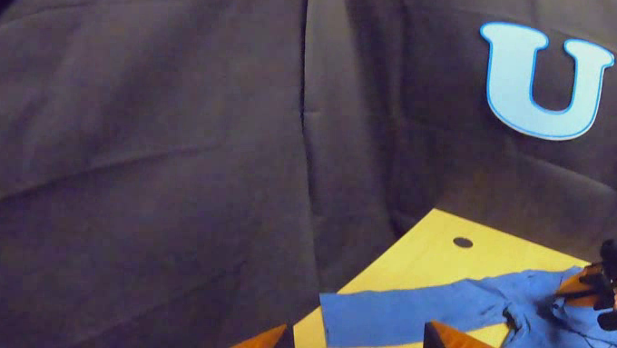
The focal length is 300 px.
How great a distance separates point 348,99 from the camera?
791 millimetres

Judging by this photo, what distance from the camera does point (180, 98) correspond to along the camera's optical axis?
1.898 feet

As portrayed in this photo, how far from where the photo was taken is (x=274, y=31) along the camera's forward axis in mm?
658

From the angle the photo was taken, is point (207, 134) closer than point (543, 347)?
No

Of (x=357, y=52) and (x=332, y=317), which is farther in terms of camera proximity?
(x=357, y=52)

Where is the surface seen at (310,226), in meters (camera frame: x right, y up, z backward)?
(0.005, -0.170, -0.818)

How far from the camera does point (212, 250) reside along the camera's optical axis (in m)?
0.672

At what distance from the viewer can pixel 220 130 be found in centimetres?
64.4

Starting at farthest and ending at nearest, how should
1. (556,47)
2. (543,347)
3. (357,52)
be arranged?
(357,52) → (556,47) → (543,347)

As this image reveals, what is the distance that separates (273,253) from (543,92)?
2.754ft

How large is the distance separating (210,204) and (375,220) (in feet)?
1.710

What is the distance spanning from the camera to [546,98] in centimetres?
48.6

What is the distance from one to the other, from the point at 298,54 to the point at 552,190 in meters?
0.755

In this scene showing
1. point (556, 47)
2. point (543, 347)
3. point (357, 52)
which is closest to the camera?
point (543, 347)

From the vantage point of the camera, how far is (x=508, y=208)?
24.72 inches

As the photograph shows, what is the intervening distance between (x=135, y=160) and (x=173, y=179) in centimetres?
10.3

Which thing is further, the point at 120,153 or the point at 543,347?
the point at 120,153

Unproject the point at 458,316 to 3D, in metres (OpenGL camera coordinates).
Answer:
(0.258, -0.279, -0.399)

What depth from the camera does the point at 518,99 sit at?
1.763ft

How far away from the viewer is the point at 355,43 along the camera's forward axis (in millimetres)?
754

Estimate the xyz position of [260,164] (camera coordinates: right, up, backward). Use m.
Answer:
(-0.118, 0.027, -0.713)

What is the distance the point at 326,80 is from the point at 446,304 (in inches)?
26.71

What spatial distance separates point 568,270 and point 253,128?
0.884m
